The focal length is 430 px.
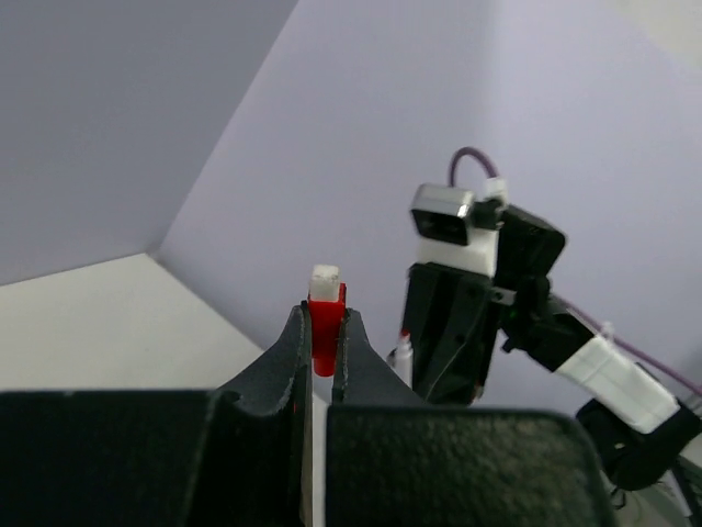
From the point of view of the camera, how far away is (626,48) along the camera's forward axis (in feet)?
2.301

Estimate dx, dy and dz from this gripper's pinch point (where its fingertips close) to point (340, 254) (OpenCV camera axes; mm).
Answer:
(-12, -43, 730)

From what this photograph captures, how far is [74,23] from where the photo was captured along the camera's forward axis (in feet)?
1.577

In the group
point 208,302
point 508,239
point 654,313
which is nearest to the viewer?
point 508,239

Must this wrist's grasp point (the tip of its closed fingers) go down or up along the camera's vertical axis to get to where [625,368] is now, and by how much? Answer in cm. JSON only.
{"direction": "down", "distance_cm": 8.6}

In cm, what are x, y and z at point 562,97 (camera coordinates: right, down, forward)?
(36.7, -29.2, 73.5)

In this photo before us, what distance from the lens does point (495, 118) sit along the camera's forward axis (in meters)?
0.764

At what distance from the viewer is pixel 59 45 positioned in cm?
48.2

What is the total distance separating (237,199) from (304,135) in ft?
0.647

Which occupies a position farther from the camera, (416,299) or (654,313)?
(654,313)

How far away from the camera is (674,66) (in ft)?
2.272

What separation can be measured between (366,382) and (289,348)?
0.026 metres

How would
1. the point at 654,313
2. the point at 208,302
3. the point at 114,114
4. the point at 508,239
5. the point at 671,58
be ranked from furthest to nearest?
1. the point at 208,302
2. the point at 654,313
3. the point at 671,58
4. the point at 114,114
5. the point at 508,239

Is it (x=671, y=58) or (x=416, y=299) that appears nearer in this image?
(x=416, y=299)

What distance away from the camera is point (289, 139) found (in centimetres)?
85.8

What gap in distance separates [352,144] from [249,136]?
0.217 m

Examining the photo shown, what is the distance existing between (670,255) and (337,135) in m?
0.638

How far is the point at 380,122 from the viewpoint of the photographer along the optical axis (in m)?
0.811

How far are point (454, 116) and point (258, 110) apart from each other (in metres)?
0.386

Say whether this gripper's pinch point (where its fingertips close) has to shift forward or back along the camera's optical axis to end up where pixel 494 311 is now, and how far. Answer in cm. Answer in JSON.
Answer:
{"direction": "forward", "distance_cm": 16.3}

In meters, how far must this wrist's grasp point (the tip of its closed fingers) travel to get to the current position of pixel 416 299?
0.167

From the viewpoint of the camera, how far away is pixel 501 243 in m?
0.360

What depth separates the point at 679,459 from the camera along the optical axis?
67.9 centimetres

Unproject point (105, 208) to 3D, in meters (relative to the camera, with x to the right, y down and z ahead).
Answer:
(-0.418, -0.100, 0.730)

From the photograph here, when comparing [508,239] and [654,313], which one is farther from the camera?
[654,313]

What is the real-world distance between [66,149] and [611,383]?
731mm

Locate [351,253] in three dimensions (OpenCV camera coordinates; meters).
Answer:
(0.004, -0.027, 0.873)
